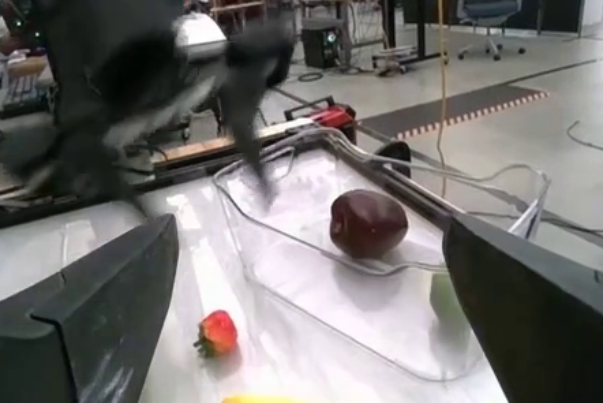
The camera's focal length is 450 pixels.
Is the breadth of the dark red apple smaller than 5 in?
yes
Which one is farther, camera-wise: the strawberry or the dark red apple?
the dark red apple
